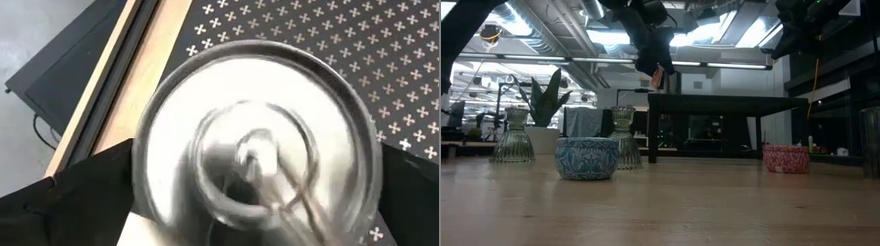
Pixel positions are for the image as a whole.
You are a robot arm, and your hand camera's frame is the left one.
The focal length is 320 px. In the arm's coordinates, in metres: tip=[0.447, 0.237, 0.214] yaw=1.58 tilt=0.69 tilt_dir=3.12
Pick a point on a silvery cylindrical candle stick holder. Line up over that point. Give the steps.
Silvery cylindrical candle stick holder: pixel (255, 149)
Spot straight below the gripper: (251, 153)
Gap right in the image ≈ 0.000 m
Gap up in the image ≈ -0.001 m
Image right, in the arm's axes = (cos(yaw), sin(yaw)) = (cos(1.58), sin(1.58)) = (-0.009, 1.000)
Image up, in the arm's axes = (-sin(yaw), cos(yaw)) = (-1.000, -0.009)
Move = gap right × image right + gap up × image up = 0.000 × (-0.009, 1.000) + (-0.001) × (-1.000, -0.009) = (0.001, 0.000) m
Target = tip + move = (0.447, 0.237) + (0.001, 0.000) = (0.448, 0.237) m
Distance to move = √(0.001² + 0.000²) = 0.001 m
Lined up to begin with (within 0.02 m)? 0.001 < 0.02, so yes
